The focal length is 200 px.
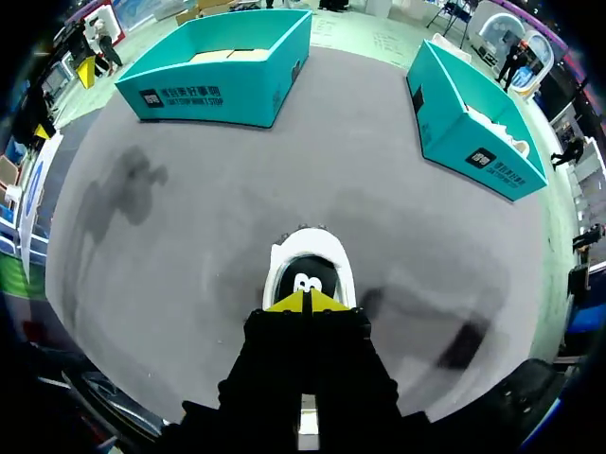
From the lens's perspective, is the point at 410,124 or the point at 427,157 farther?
the point at 410,124

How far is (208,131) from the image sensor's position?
0.319 meters

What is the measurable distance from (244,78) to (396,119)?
303 mm

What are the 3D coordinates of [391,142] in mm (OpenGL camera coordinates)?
(158, 141, -335)

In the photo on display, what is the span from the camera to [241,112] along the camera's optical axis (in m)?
0.293

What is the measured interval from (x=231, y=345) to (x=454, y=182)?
1.604 feet

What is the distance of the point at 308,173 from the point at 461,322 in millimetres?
387

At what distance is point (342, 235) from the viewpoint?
0.281 m

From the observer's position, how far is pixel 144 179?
286 millimetres

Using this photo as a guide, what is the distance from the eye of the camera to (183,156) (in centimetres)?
30.2

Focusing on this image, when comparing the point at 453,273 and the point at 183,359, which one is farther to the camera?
the point at 453,273

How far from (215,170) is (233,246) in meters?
0.129

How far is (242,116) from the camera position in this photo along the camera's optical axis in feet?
0.997

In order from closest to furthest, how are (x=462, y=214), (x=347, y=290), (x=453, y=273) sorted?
(x=347, y=290) < (x=453, y=273) < (x=462, y=214)

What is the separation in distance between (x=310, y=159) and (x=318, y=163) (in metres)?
0.015

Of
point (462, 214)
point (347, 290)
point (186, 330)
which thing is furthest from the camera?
point (462, 214)

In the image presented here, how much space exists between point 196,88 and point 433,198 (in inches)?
17.64

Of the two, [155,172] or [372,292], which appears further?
[155,172]

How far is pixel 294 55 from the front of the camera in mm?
290

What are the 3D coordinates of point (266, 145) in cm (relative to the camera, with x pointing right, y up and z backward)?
(-6.8, 12.1, -31.5)

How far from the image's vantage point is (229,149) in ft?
1.015

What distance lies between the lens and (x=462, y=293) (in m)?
0.264

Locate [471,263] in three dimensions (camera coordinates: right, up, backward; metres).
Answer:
(0.311, -0.087, -0.280)
